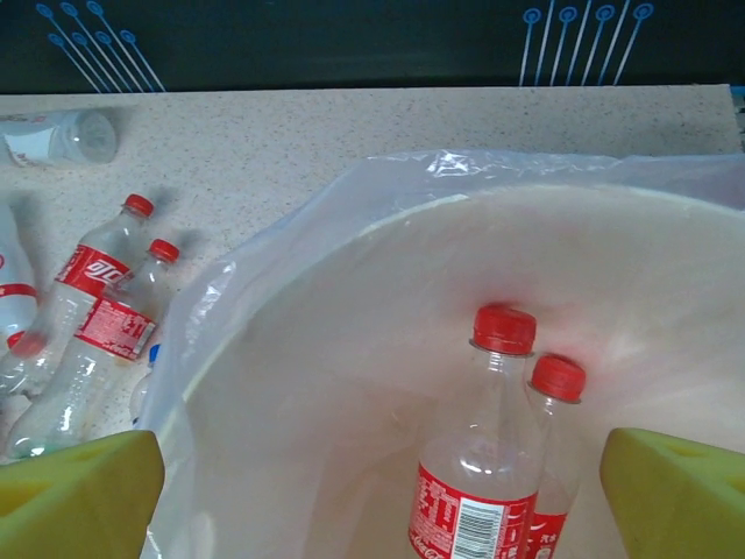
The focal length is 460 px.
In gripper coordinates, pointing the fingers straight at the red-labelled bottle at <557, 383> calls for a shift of 0.10 meters right and 0.09 meters down.
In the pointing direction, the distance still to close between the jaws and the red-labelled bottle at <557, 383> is 0.14 meters.
